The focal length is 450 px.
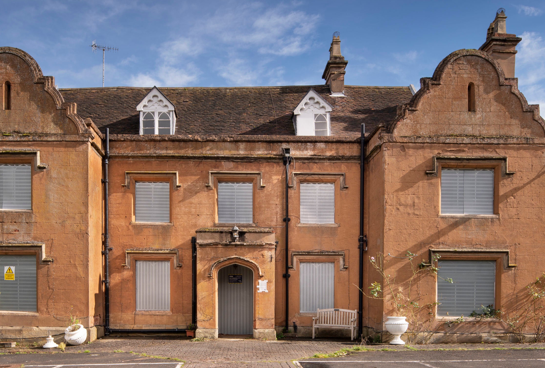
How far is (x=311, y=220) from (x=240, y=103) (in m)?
5.99

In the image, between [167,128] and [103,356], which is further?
[167,128]

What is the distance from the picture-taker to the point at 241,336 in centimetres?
1517

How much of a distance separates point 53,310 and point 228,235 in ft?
18.9

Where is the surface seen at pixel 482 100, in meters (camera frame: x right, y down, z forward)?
(6.50, -2.62, 14.47)

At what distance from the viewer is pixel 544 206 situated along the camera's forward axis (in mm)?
14541

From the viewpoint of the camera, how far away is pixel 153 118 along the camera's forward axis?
1659cm

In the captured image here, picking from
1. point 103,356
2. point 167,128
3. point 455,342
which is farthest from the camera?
point 167,128

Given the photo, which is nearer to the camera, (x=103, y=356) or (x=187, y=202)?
(x=103, y=356)

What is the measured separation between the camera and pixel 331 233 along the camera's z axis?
1579 centimetres

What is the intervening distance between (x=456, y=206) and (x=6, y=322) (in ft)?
46.9

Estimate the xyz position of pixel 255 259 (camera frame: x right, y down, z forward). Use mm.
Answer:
(-560, 2400, 14485)

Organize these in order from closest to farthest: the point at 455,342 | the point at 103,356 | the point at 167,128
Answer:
the point at 103,356 < the point at 455,342 < the point at 167,128

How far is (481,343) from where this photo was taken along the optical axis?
14.0 metres

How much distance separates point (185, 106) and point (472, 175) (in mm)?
10758

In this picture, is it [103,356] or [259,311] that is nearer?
[103,356]

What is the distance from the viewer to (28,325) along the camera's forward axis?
1332 centimetres

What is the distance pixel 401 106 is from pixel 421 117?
27.8 inches

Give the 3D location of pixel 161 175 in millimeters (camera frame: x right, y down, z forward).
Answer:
(-3814, -305, 15323)

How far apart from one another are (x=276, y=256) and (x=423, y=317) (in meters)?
4.93

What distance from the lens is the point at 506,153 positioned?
14501 millimetres

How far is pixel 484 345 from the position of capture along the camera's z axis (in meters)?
13.8

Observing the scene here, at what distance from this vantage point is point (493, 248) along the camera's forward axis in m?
14.4
